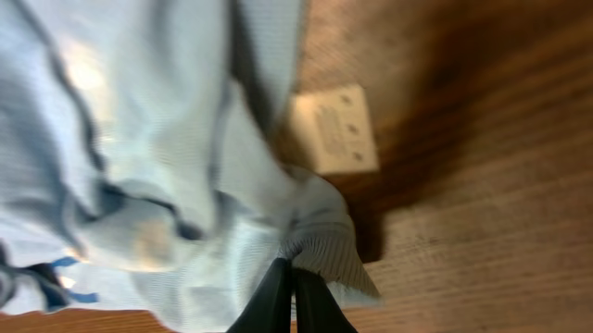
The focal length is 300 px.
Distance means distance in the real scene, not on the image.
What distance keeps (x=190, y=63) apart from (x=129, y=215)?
0.064 m

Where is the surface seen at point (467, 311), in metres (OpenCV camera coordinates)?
(0.060, 0.051, 0.103)

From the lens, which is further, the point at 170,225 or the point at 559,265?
the point at 170,225

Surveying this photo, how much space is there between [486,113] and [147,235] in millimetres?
117

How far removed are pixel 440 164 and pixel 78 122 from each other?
0.117 m

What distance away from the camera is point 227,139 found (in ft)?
0.308

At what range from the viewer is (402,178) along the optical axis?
90 millimetres

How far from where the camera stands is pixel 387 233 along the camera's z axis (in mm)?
100

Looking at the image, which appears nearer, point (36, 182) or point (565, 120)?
point (565, 120)

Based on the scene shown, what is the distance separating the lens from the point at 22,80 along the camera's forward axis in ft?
0.324

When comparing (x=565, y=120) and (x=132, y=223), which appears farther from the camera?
(x=132, y=223)

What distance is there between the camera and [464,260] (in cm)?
9.6

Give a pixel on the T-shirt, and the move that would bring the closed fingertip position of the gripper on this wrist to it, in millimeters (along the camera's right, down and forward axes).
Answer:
(167,166), offset (-42, -34, 5)

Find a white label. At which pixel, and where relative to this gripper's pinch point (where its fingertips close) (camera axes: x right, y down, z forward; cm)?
(335, 129), offset (1.3, -4.6, -0.5)

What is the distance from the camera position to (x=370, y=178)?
0.093 m

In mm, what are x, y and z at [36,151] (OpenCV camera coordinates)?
(-93, -5, 108)

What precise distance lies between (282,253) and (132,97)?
70 mm

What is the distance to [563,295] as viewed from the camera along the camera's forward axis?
9.0 centimetres

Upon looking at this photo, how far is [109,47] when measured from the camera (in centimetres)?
8.7
